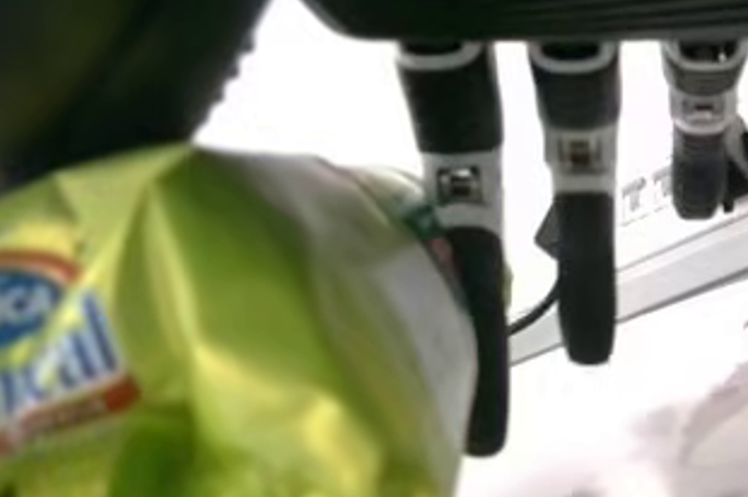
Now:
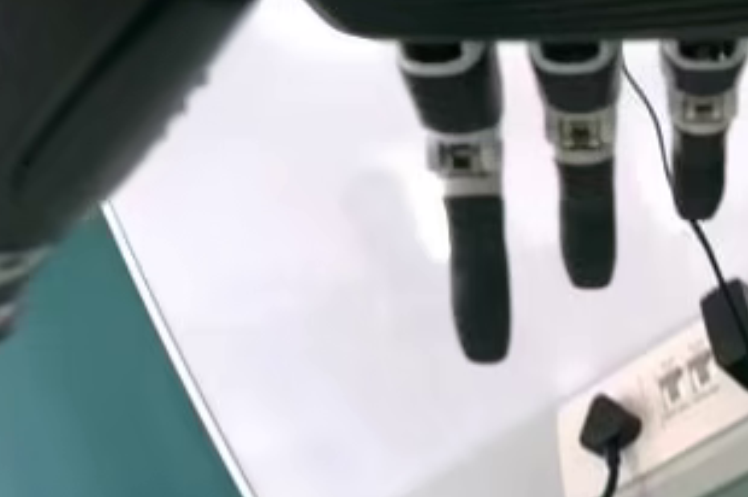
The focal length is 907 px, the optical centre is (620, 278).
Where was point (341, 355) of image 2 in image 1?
[306, 147]
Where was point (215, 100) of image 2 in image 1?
out of view
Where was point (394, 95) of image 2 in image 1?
out of view
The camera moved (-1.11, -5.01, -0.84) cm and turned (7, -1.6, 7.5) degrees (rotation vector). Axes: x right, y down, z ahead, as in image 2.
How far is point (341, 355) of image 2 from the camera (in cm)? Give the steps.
Match in image 1: (306, 147)
Lens distortion: too large to triangulate
Depth ≈ 73.4 cm
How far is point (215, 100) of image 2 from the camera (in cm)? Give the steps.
Match in image 1: out of view, so can't triangulate
Depth ≈ 76.7 cm
